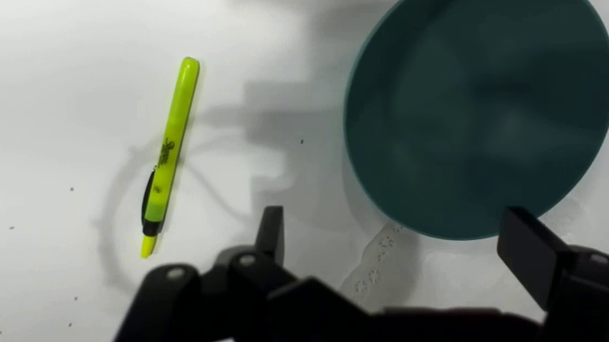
Give a pixel on a yellow highlighter, and its distance along the optical axis in cm. Not visible? Then just say "missing".
=> (169, 147), 30.5 cm
At what distance from the camera does point (453, 111) appear? In cm, please.
=> 31.9 cm
Next, the distance between point (382, 51) and point (465, 277). In cm, please.
=> 22.7 cm
